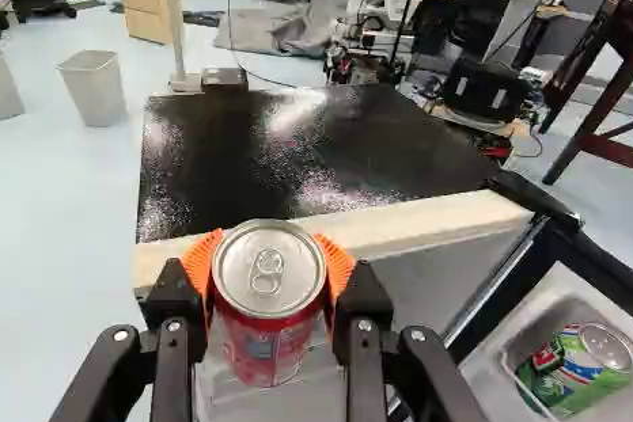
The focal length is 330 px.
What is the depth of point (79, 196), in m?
1.55
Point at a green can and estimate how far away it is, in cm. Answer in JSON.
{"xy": [587, 362], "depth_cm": 30.2}
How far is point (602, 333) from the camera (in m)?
0.32
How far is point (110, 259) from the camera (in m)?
1.27
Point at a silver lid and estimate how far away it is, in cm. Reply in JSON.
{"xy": [269, 263], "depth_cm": 15.9}
